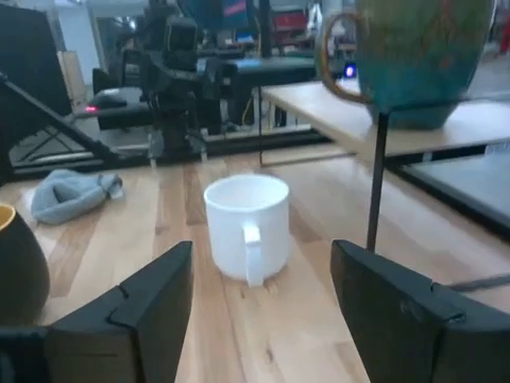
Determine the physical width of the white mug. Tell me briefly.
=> Around 79 millimetres, I'd say.
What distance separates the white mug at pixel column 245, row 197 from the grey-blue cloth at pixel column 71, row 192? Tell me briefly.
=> About 306 millimetres apart.
